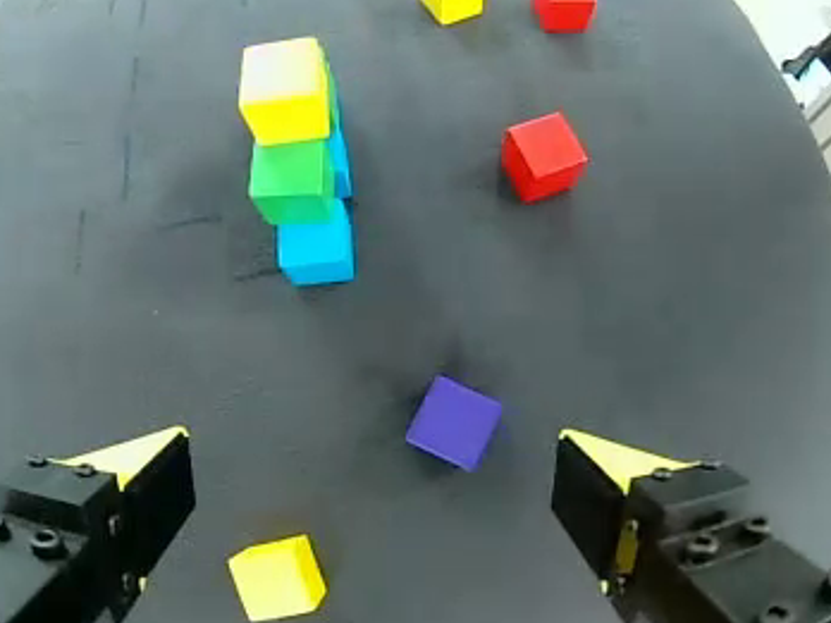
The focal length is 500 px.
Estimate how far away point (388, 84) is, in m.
0.282
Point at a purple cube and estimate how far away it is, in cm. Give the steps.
Location: (452, 428)
Edges: (438, 457), (471, 390)
Size in the image = sqrt((471 - 438)**2 + (457 - 390)**2) = 75 px
Real size ~ 3.0 cm
Depth = focal length * real size / size in the image = 500 * 3.0 / 75 = 20.0 cm
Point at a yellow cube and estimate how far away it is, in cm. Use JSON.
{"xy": [278, 576], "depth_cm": 17.4}
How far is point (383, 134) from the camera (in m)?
0.270
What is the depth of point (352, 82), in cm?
28.4
